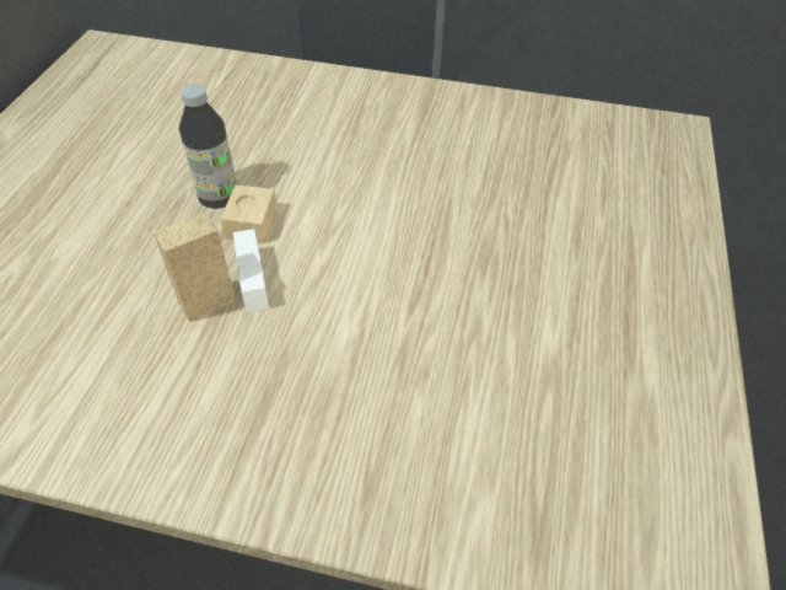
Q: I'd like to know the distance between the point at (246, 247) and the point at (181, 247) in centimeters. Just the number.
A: 12.0
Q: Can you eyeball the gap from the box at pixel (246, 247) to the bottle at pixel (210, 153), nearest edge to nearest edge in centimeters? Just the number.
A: 9.6
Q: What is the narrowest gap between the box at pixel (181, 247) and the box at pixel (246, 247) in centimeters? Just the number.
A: 1.0
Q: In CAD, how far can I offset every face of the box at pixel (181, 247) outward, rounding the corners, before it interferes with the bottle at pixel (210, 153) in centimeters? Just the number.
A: 14.2
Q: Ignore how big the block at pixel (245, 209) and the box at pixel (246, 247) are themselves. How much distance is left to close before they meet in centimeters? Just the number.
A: 1.4
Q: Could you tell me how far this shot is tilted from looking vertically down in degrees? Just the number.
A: 40
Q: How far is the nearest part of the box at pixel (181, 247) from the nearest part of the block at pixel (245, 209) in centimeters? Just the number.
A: 7.6
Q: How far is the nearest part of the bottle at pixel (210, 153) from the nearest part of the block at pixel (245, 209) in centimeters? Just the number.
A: 1.0
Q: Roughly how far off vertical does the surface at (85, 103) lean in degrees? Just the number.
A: 90
